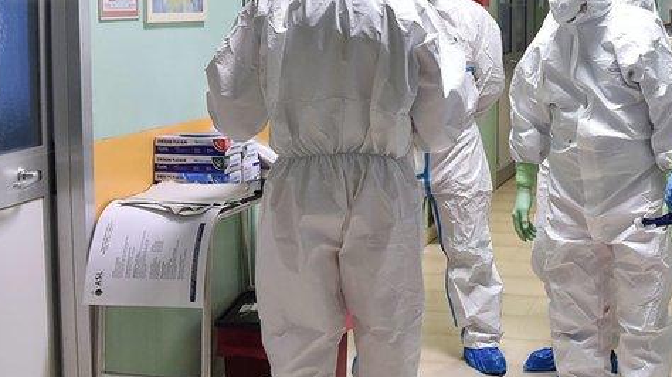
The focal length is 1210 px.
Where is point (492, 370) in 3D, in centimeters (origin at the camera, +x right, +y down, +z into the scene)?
(58, 67, 442)

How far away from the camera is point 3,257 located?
2.97 meters

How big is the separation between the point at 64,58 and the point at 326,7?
0.72 meters

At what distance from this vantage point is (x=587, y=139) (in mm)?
3512

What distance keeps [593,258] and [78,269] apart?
1.53 meters

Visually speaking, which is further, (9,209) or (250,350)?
(250,350)

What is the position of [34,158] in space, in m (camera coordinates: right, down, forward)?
(-0.74, -0.07, 3.09)

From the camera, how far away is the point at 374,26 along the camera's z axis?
2.87 meters

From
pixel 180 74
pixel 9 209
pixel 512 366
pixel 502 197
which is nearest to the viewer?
pixel 9 209

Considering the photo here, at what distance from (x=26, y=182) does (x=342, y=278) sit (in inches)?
31.5

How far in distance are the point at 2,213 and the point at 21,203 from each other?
8cm

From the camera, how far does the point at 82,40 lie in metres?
3.14

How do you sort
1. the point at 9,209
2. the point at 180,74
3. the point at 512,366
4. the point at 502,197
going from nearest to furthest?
the point at 9,209
the point at 180,74
the point at 512,366
the point at 502,197

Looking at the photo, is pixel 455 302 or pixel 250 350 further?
pixel 455 302

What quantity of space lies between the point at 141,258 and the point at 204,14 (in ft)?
3.23

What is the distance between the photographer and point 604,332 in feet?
12.4

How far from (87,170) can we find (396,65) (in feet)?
2.84

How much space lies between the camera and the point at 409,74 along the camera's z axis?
9.55ft

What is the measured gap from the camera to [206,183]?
3558 millimetres

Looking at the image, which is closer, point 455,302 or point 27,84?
point 27,84

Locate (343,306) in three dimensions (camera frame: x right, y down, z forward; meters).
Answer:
(0.02, 0.30, 3.10)

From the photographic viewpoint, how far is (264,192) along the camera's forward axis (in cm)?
306

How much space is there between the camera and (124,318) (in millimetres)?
3422
